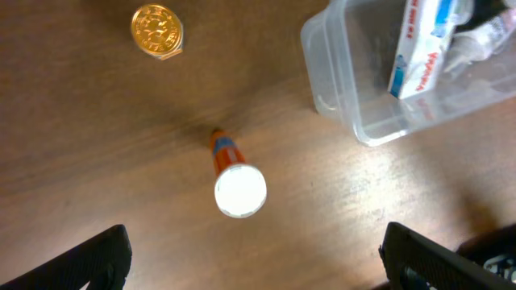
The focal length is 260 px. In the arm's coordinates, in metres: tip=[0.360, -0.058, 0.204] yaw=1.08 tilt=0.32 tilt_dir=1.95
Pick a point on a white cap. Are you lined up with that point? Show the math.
White cap: at (240, 186)
Where the gripper would land: (232, 172)
Offset right in the picture ≈ 0.005 m
Offset up in the picture ≈ -0.010 m
Picture right, in the arm's axes = (cos(yaw), sin(yaw)) = (cos(1.08), sin(1.08)) = (0.471, 0.882)
Picture up, in the arm's axes = (-sin(yaw), cos(yaw)) = (-0.882, 0.471)
Move = offset right × picture right + offset up × picture up = 0.005 × (0.471, 0.882) + (-0.010) × (-0.882, 0.471) = (0.011, 0.000) m
Target = tip + move = (0.360, -0.058) + (0.011, 0.000) = (0.371, -0.058) m
Length of the move = √(0.011² + 0.000²) = 0.011 m
Lined up (within 0.02 m)? 0.011 < 0.02, so yes
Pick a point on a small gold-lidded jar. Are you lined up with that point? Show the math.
Small gold-lidded jar: at (156, 26)
Where the gripper would land: (232, 172)
Offset right in the picture ≈ -0.052 m
Offset up in the picture ≈ 0.102 m
Picture right, in the arm's axes = (cos(yaw), sin(yaw)) = (cos(1.08), sin(1.08)) = (0.471, 0.882)
Picture up, in the arm's axes = (-sin(yaw), cos(yaw)) = (-0.882, 0.471)
Move = offset right × picture right + offset up × picture up = -0.052 × (0.471, 0.882) + 0.102 × (-0.882, 0.471) = (-0.114, 0.002) m
Target = tip + move = (0.360, -0.058) + (-0.114, 0.002) = (0.246, -0.056) m
Length of the move = √((-0.114)² + 0.002²) = 0.114 m
Lined up (within 0.02 m)? 0.114 ≥ 0.02, so no
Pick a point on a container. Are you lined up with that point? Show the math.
Container: at (355, 48)
Where the gripper would land: (232, 172)
Offset right in the picture ≈ 0.163 m
Offset up in the picture ≈ 0.100 m
Picture right, in the arm's axes = (cos(yaw), sin(yaw)) = (cos(1.08), sin(1.08)) = (0.471, 0.882)
Picture up, in the arm's axes = (-sin(yaw), cos(yaw)) = (-0.882, 0.471)
Move = offset right × picture right + offset up × picture up = 0.163 × (0.471, 0.882) + 0.100 × (-0.882, 0.471) = (-0.011, 0.191) m
Target = tip + move = (0.360, -0.058) + (-0.011, 0.191) = (0.349, 0.133) m
Length of the move = √((-0.011)² + 0.191²) = 0.191 m
Lined up (within 0.02 m)? 0.191 ≥ 0.02, so no
